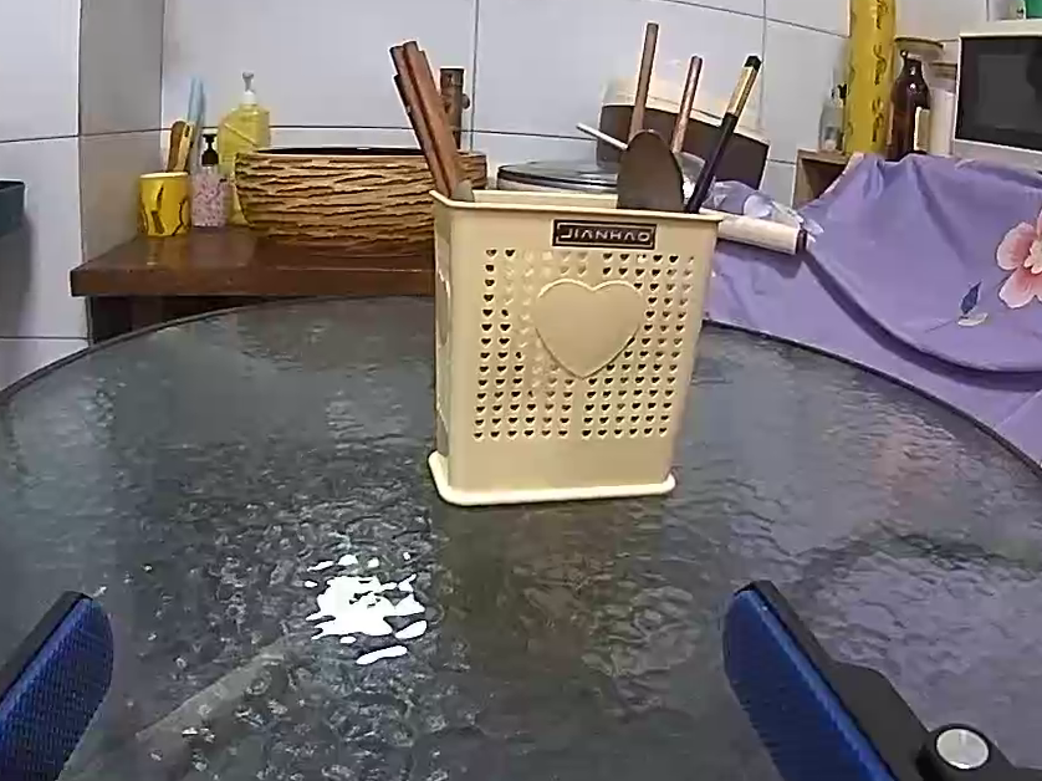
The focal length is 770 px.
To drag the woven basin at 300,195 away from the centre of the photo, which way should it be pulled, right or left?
left
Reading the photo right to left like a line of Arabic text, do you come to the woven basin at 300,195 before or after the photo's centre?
after
